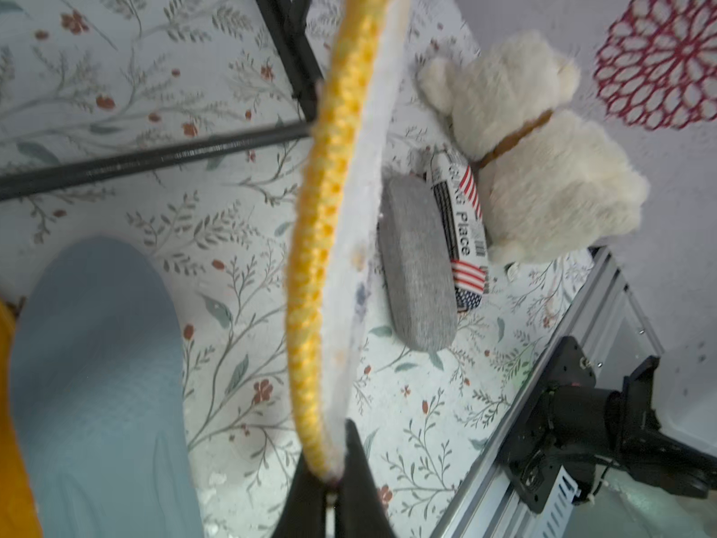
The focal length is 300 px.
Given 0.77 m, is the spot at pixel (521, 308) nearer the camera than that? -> yes
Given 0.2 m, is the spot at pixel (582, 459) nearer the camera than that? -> no
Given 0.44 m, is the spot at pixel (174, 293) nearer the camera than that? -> yes
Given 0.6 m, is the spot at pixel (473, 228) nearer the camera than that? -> yes
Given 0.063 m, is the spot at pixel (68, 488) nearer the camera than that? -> no
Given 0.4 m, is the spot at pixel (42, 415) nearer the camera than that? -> yes
